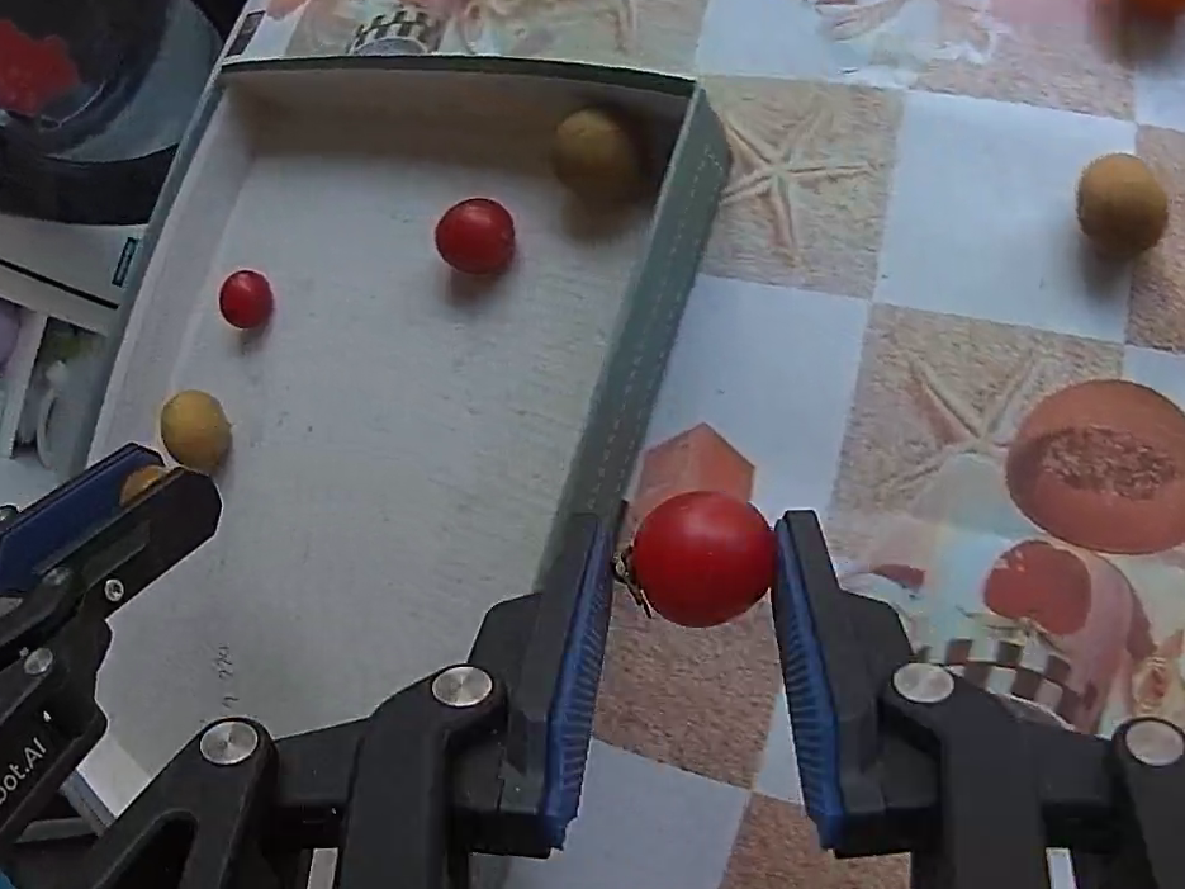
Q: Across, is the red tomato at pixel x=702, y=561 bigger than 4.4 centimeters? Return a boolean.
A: False
